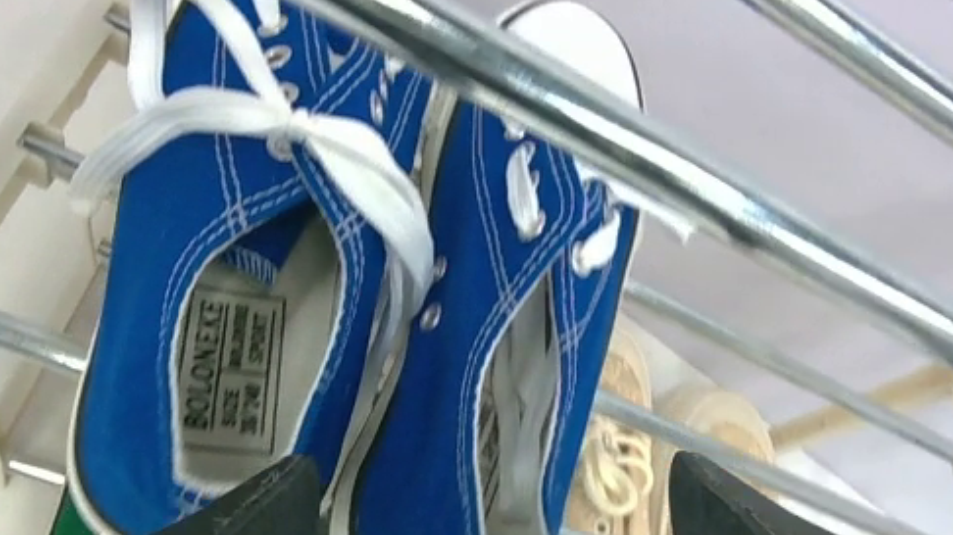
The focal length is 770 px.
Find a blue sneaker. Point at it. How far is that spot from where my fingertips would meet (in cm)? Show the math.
Where the fingertips would meet: at (491, 474), depth ≈ 14.9 cm
Blue sneaker: at (451, 483), depth ≈ 18.6 cm
Forward = object depth - fingertip depth = 18.6 - 14.9 = 3.7 cm
Right of the fingertips ≈ -0.9 cm
Down from the fingertips ≈ 0.7 cm
Total distance = √(forward² + right² + down²) = √(3.7² + (-0.9)² + 0.7²) = 3.9 cm
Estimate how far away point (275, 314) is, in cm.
23.6
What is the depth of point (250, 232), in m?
0.209
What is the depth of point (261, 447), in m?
0.216
